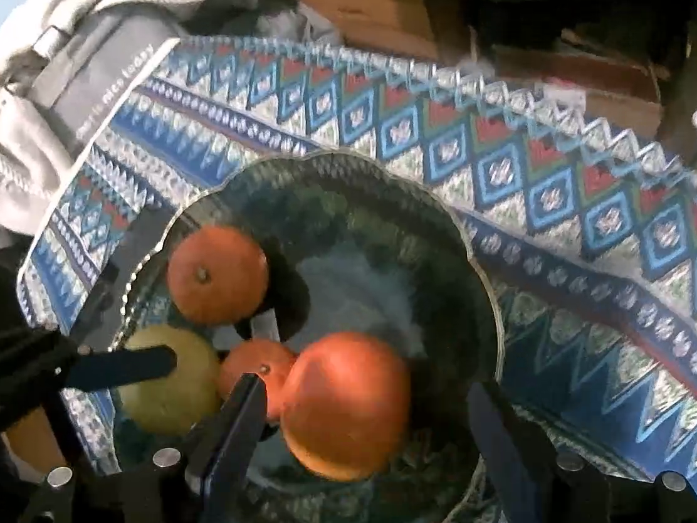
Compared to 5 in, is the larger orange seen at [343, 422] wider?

no

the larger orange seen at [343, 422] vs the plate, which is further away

the plate

